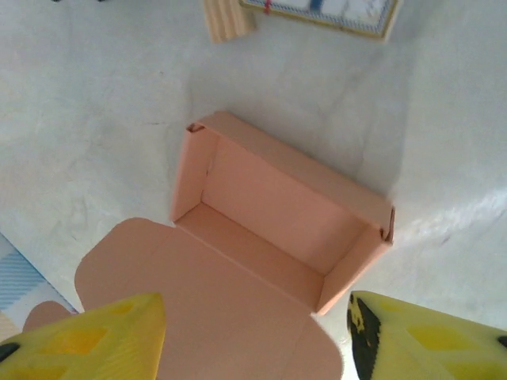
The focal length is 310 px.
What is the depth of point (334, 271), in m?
0.262
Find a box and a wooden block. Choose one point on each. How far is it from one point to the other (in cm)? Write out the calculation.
Box: pixel (275, 233), depth ≈ 28.3 cm
Wooden block: pixel (227, 20), depth ≈ 19.8 cm
Gap across the image ≈ 15.2 cm
Depth gap = 28.3 − 19.8 = 8.5 cm
Total distance = √(gap across the image² + depth gap²) = √(15.2² + 8.5²) = 17.4 cm
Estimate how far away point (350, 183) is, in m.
0.221
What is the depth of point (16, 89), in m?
0.356
